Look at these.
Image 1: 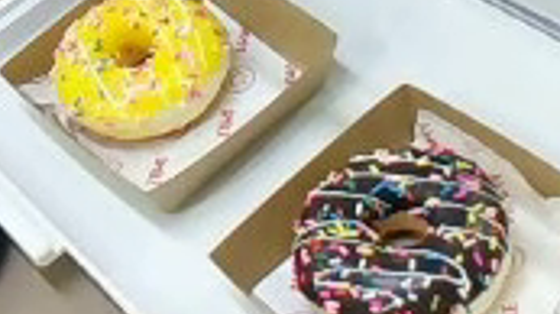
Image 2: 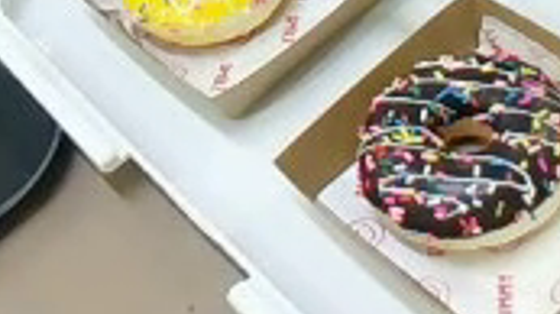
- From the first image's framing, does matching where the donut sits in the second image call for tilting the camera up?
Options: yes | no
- no
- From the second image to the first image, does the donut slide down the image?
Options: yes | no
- yes
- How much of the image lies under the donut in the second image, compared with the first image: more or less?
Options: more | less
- more
